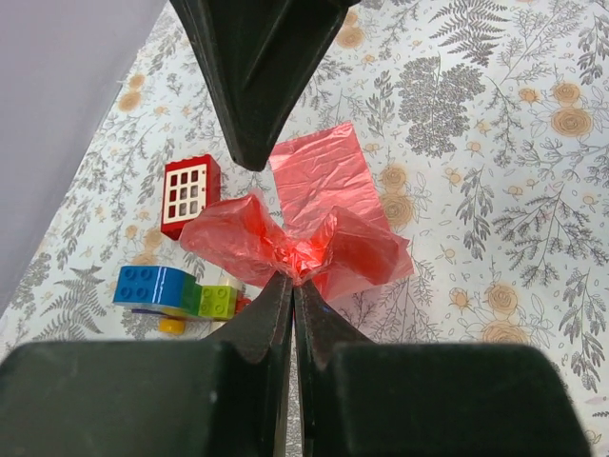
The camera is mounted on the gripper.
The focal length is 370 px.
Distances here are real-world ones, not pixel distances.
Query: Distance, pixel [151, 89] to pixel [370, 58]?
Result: 342 millimeters.
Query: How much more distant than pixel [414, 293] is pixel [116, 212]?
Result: 130 millimeters.
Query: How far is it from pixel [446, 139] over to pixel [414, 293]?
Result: 190 millimeters.
